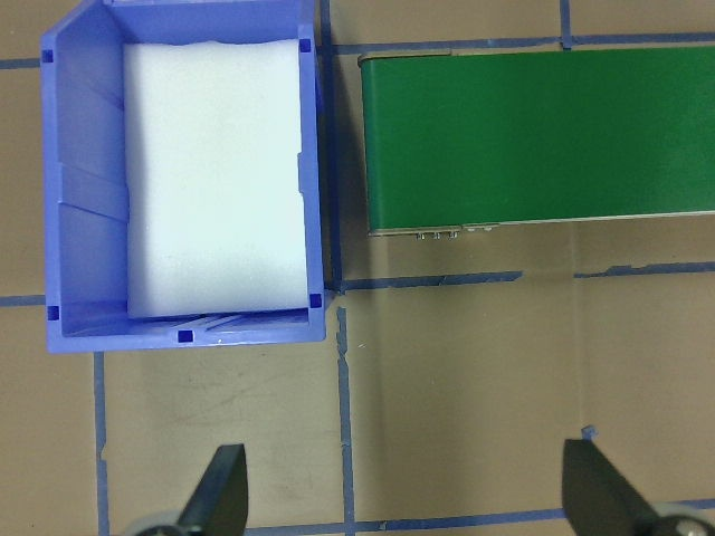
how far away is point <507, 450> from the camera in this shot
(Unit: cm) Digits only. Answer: 51.6
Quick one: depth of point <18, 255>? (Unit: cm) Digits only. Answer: 51.8
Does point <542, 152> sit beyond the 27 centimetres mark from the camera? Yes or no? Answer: yes
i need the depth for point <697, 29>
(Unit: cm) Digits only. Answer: 52.5
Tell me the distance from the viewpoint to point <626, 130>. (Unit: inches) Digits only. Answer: 17.9
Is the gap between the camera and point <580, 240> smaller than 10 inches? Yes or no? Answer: no
